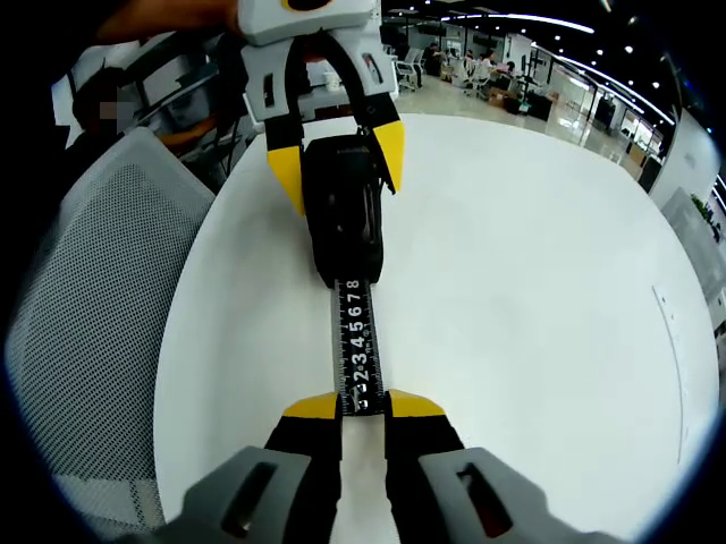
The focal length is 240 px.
Q1. The blade seen at x=356, y=347 is how far from the camera? Roughly is fine.
A1. ~0.13m

Q2. The case seen at x=347, y=217 is how far from the camera? Roughly is fine.
A2. ~0.13m

Q3. The point at x=518, y=183 is how far from the camera? Roughly is fine.
A3. ~0.25m

Q4. The point at x=439, y=304 is how far from the camera? Roughly is fine.
A4. ~0.16m

Q5. The point at x=427, y=325 is how far from the camera? Roughly is fine.
A5. ~0.15m

Q6. The point at x=247, y=431 is how far from the camera? Roughly is fine.
A6. ~0.12m

